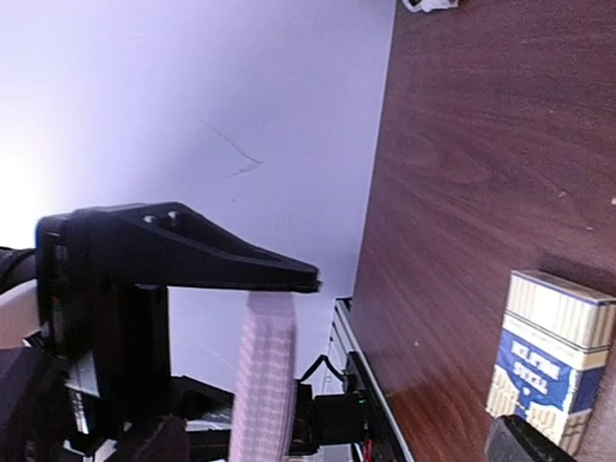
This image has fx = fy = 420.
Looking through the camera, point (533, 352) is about 7.5 inches away.
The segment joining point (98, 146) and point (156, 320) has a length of 17.0 inches.
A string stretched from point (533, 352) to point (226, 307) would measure 19.7 inches.
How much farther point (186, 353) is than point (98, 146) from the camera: 4.9 inches.
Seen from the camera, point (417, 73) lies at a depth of 15.6 inches.
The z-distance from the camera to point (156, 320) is 7.1 inches.
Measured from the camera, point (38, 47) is 17.8 inches away.
